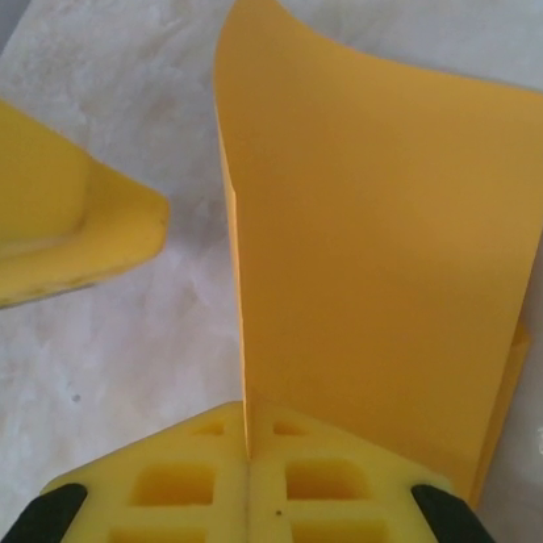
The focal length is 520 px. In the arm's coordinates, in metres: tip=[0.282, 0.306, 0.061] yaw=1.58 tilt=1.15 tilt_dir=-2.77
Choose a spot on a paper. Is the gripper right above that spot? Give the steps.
Paper: at (391, 184)
Going straight down, the gripper lands at: (381, 464)
Error right in the picture ≈ 0.019 m
Error up in the picture ≈ 0.074 m
Picture right, in the arm's axes = (cos(yaw), sin(yaw)) = (cos(1.58), sin(1.58)) = (-0.009, 1.000)
Picture up, in the arm's axes = (-sin(yaw), cos(yaw)) = (-1.000, -0.009)
Move = error right * picture right + error up * picture up = 0.019 * (-0.009, 1.000) + 0.074 * (-1.000, -0.009) = (-0.074, 0.018) m
Goal = tip + move = (0.282, 0.306) + (-0.074, 0.018) = (0.208, 0.324) m
Length of the move = sqrt((-0.074)^2 + 0.018^2) = 0.076 m
Lined up (within 0.02 m)? 0.076 >= 0.02, so no
